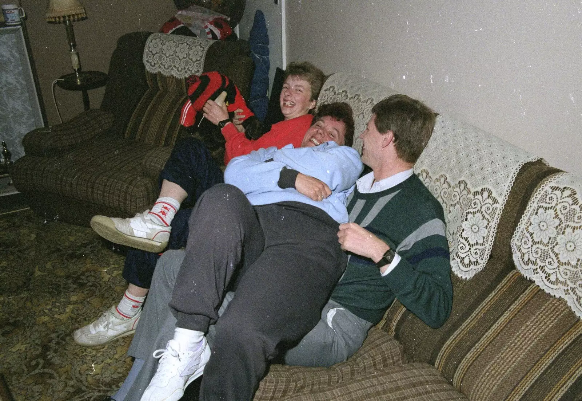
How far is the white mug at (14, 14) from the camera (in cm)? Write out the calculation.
Endpoints: (3, 14), (25, 14)
True span ≈ 16.1 cm
Span in the image = 25 - 3 = 22 px
Focal length ≈ 450 px
Depth = focal length × true span / span in the image = 450 × 16.1 / 22 = 329.3 cm
